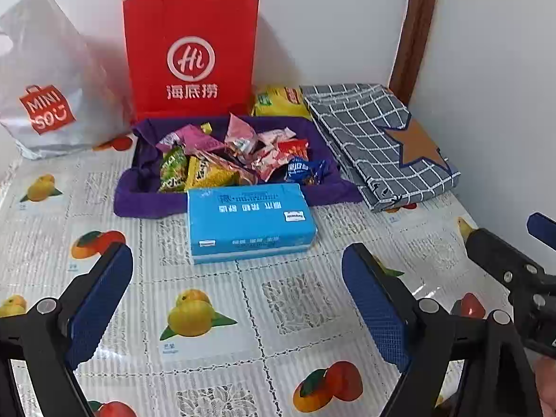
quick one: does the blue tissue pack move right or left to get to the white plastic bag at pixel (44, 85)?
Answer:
left
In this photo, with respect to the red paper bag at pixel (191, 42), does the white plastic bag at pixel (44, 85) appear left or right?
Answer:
left
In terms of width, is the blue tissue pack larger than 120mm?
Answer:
no
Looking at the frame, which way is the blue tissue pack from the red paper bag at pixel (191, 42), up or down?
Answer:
down
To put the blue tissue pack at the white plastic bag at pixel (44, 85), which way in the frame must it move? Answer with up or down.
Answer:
up
